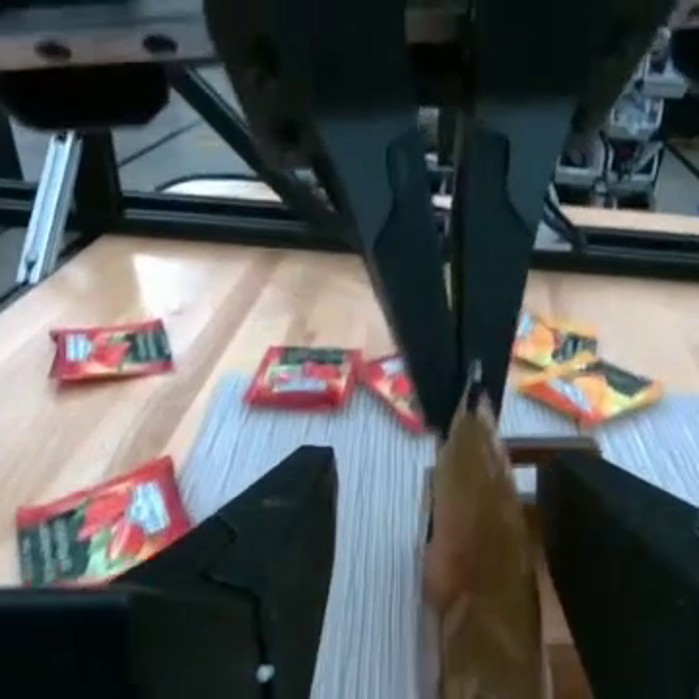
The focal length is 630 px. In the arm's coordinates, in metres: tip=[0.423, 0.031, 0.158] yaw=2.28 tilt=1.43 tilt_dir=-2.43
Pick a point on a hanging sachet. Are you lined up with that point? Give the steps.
Hanging sachet: at (480, 534)
Spot straight below the gripper: (437, 460)
Gap right in the image ≈ 0.004 m
Gap up in the image ≈ -0.020 m
Image right, in the arm's axes = (cos(yaw), sin(yaw)) = (cos(2.28), sin(2.28)) = (-0.651, 0.759)
Image up, in the arm's axes = (-sin(yaw), cos(yaw)) = (-0.759, -0.651)
Move = gap right · image right + gap up · image up = 0.004 · (-0.651, 0.759) + (-0.020) · (-0.759, -0.651) = (0.013, 0.016) m
New position = tip + move = (0.423, 0.031) + (0.013, 0.016) = (0.436, 0.047) m
Length of the move = √(0.013² + 0.016²) = 0.021 m
Lined up (within 0.02 m)? 0.021 ≥ 0.02, so no
